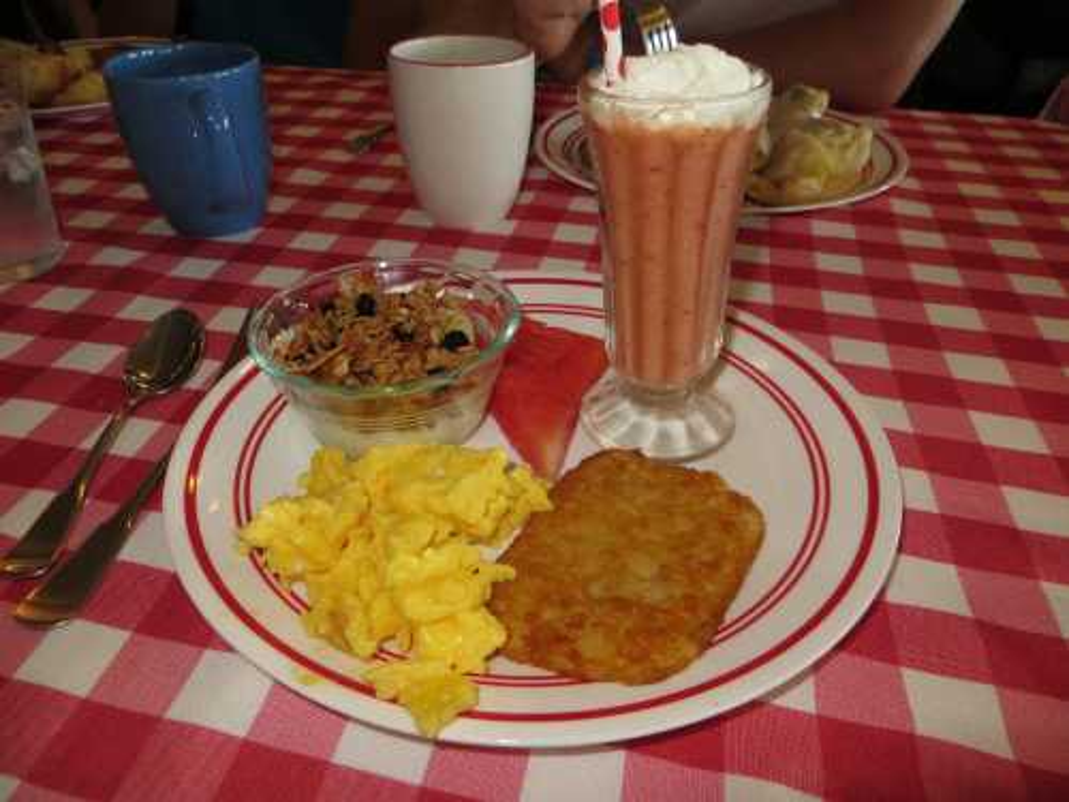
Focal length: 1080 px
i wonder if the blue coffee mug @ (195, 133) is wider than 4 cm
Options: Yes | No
Yes

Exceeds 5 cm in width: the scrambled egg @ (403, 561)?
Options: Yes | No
Yes

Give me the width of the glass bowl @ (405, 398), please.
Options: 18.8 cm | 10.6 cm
10.6 cm

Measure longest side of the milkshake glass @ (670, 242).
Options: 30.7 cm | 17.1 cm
17.1 cm

